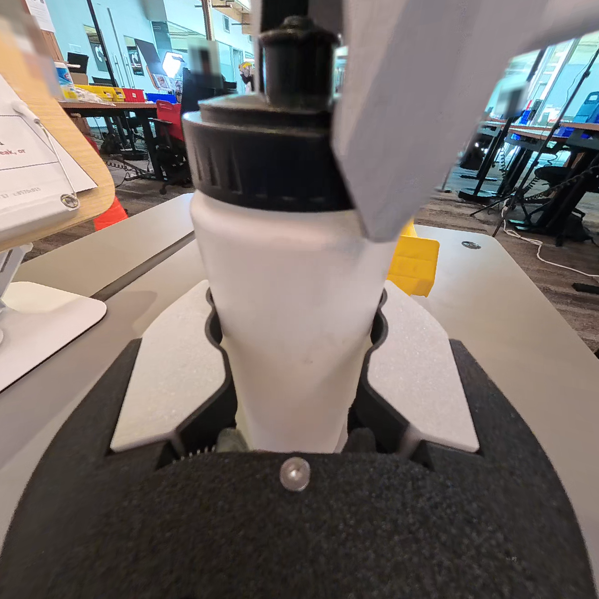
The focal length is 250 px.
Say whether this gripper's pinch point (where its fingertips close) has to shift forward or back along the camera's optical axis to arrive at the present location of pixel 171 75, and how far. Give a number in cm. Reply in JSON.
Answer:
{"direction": "forward", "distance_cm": 304.8}

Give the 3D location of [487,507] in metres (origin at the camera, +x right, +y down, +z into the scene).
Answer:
(0.036, 0.040, 0.048)

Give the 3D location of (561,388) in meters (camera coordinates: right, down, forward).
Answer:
(0.257, 0.087, 0.247)

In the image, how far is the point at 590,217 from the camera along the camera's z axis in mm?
2810

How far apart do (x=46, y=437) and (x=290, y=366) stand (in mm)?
223

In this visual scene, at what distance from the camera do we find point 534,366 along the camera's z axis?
0.877ft

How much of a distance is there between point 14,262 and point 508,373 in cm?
50.5

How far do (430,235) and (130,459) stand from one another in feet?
1.955

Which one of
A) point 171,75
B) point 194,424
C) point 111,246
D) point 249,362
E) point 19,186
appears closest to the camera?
point 194,424

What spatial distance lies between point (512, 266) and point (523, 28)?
0.543m

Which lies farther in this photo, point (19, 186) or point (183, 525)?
point (19, 186)

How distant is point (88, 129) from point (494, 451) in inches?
238.58

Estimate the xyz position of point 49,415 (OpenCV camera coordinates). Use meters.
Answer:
(-0.201, 0.093, 0.202)

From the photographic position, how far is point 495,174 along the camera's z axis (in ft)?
12.999

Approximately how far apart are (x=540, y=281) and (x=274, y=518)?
7.716ft

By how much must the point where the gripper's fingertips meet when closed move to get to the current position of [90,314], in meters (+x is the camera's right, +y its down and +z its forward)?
(-0.240, 0.027, 0.147)

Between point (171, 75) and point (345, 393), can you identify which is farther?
point (171, 75)

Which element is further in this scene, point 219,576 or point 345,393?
point 345,393

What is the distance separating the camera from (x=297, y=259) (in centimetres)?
6.6

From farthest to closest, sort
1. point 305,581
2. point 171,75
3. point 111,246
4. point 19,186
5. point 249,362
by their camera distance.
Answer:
point 171,75 → point 111,246 → point 19,186 → point 249,362 → point 305,581

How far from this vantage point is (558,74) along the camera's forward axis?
3432mm

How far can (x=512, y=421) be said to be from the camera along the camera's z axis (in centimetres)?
6.2

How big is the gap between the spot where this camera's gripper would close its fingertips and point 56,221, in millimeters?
219

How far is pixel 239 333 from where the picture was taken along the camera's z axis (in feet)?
0.307

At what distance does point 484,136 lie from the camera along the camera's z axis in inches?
153.69

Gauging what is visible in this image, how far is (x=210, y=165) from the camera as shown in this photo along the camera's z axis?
0.201 feet

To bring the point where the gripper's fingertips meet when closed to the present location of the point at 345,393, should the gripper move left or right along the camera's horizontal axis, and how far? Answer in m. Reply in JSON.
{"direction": "right", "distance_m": 0.023}
